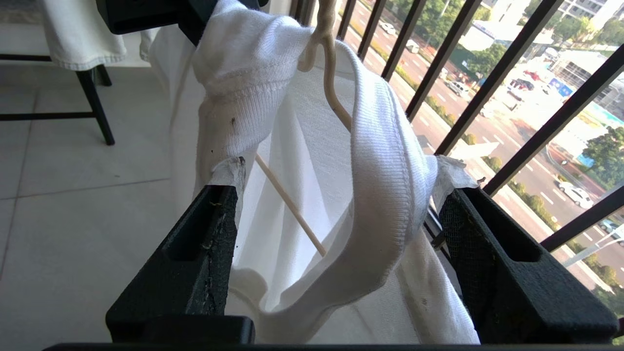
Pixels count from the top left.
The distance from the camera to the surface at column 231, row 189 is 3.7 in.
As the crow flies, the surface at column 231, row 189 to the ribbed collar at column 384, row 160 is 1.8 in.
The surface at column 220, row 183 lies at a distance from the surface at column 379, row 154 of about 1.9 in.
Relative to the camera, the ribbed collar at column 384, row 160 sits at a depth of 3.4 in.
